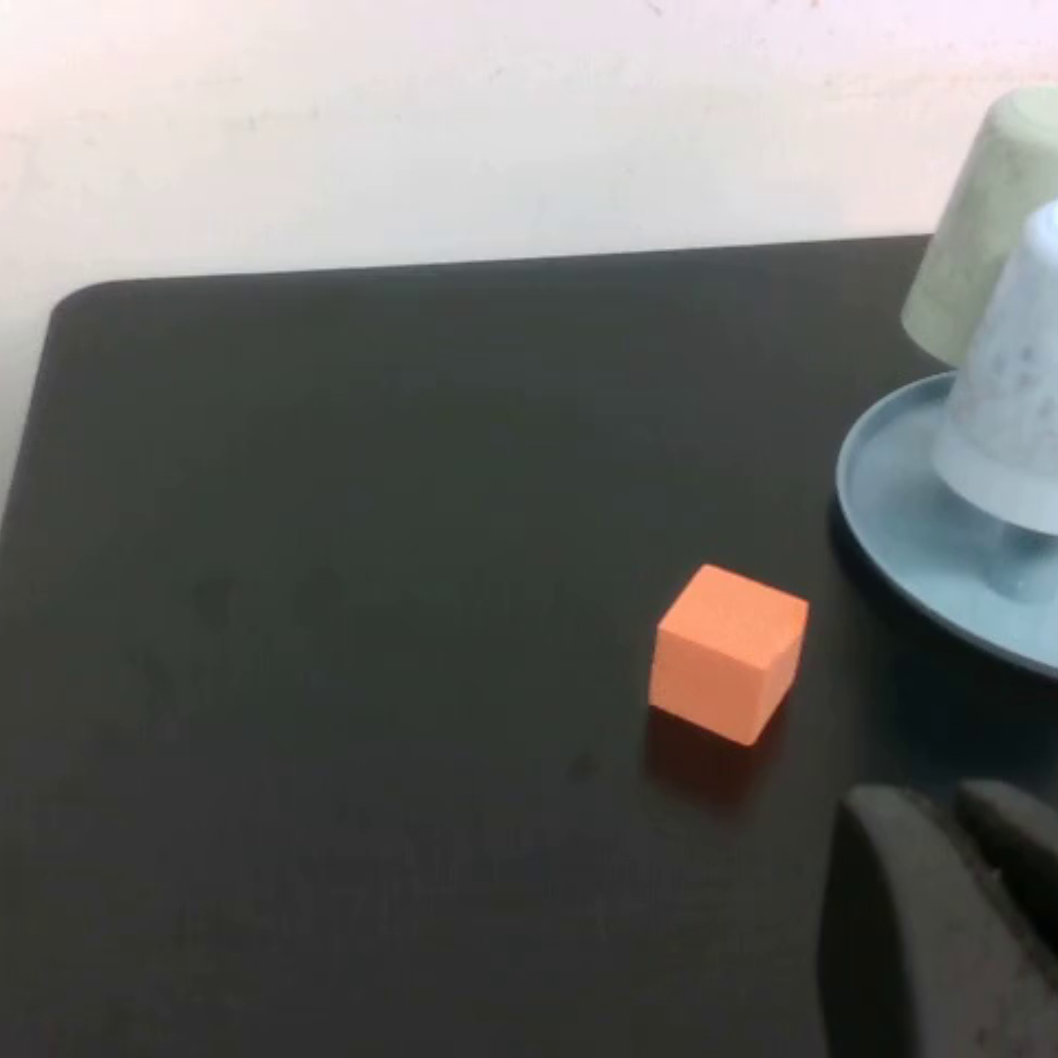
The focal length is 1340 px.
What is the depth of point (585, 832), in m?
0.373
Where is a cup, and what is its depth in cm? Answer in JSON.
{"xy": [1028, 446], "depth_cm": 39.8}
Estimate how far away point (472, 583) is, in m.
0.453
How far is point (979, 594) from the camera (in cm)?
44.2
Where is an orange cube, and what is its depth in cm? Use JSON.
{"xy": [730, 633], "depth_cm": 39.1}
